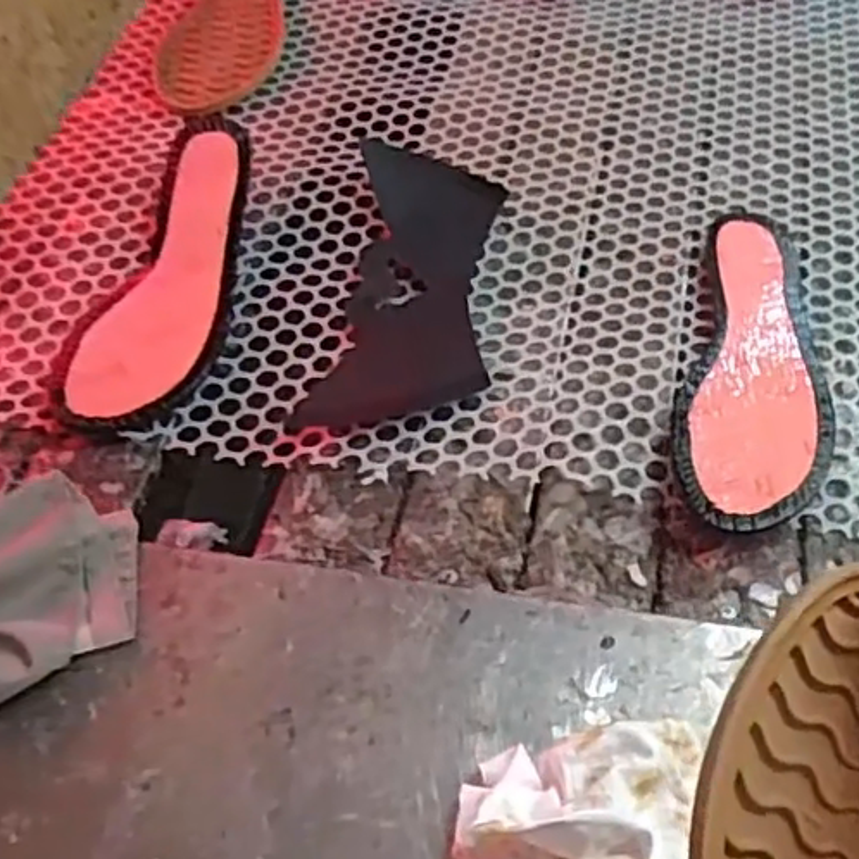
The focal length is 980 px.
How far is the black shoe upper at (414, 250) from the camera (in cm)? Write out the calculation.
Edges: (418, 153), (347, 431)
Actual span ≈ 16.6 cm
Apparent span = sqrt((418 - 347)^2 + (431 - 153)^2) = 287 px
Depth = focal length * actual span / apparent span = 980 * 16.6 / 287 = 56.7 cm
